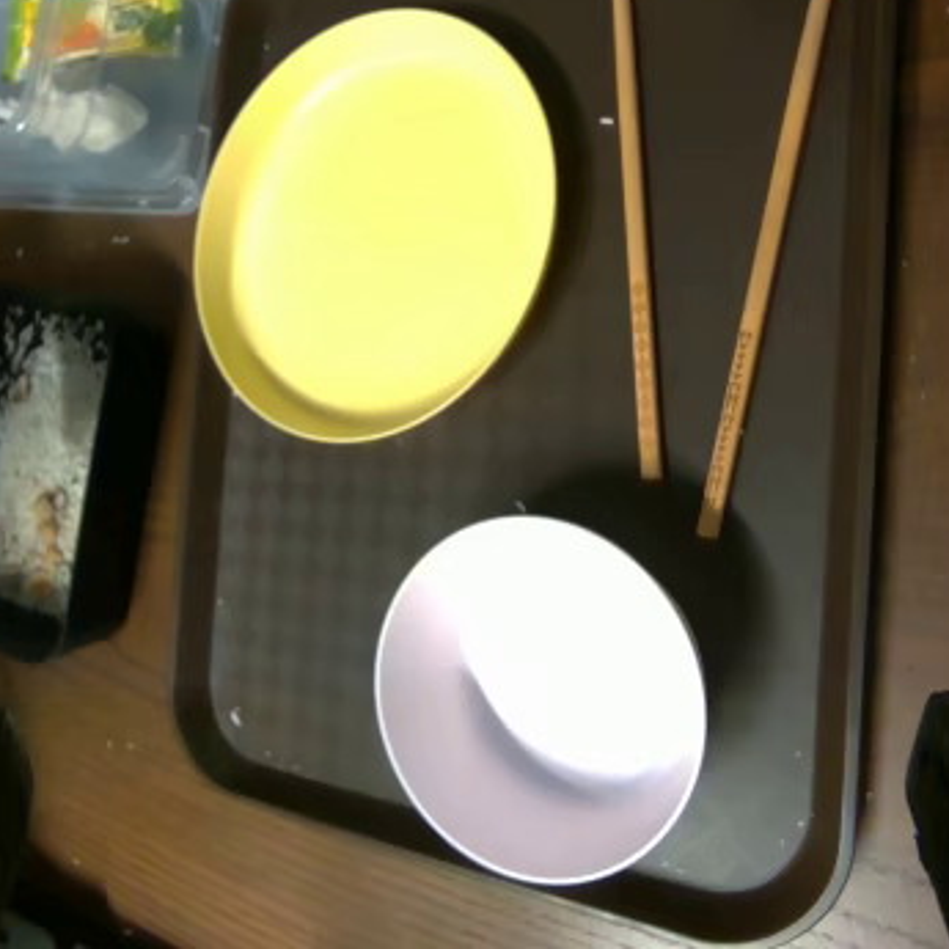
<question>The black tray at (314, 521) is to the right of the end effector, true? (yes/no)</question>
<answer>no</answer>
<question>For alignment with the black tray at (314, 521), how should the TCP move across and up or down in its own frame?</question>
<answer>2.5 inches left / 4.9 inches down</answer>
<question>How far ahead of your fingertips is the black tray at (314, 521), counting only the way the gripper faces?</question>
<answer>11.0 inches</answer>
